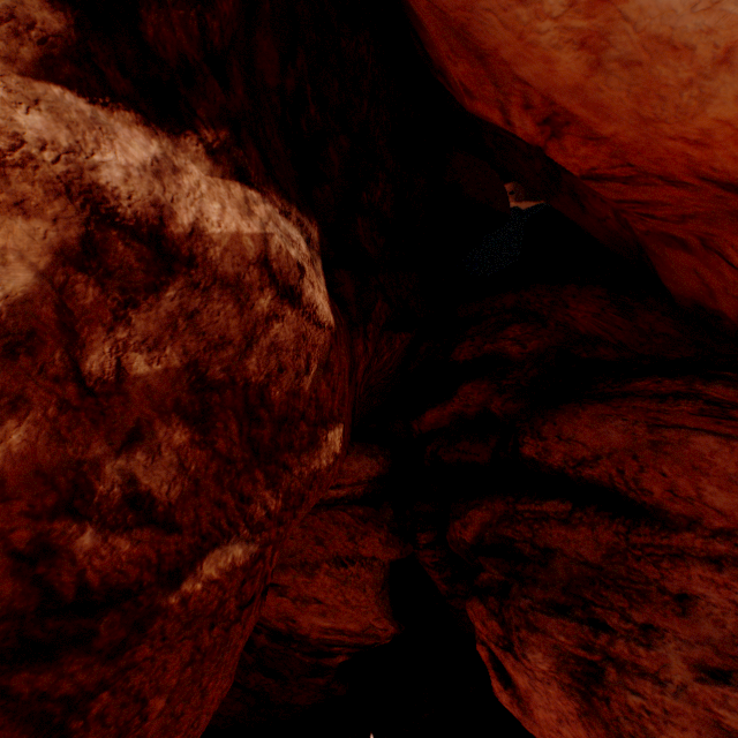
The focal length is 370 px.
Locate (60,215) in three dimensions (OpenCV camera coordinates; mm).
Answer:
(-2069, -1032, 2475)

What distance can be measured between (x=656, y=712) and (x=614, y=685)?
18.9 inches

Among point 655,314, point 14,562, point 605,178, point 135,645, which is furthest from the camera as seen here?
point 655,314

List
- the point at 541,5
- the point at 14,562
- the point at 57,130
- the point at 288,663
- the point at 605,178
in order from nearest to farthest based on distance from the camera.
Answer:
the point at 14,562 < the point at 57,130 < the point at 541,5 < the point at 605,178 < the point at 288,663

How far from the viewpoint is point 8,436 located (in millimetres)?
2234

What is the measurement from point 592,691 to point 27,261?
8.06 m

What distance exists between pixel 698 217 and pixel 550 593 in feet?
18.6

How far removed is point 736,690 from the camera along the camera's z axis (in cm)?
463

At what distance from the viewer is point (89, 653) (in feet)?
9.54

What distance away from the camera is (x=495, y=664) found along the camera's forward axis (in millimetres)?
7016

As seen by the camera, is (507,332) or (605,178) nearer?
(605,178)

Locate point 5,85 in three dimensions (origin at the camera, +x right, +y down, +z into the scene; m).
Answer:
(-2.35, -1.83, 2.38)

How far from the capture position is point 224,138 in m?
4.02

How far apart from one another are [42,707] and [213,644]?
1.84 m

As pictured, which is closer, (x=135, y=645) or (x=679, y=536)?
(x=135, y=645)

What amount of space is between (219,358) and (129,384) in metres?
0.87

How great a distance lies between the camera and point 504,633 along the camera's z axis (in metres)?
6.34

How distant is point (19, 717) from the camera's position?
2.62 m

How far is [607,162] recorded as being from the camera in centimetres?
413

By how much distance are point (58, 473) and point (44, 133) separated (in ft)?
7.56

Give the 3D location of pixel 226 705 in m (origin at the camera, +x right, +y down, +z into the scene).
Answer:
(-4.44, 10.49, 11.52)

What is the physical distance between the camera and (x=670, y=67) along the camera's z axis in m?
2.62

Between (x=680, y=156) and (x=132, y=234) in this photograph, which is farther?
(x=680, y=156)
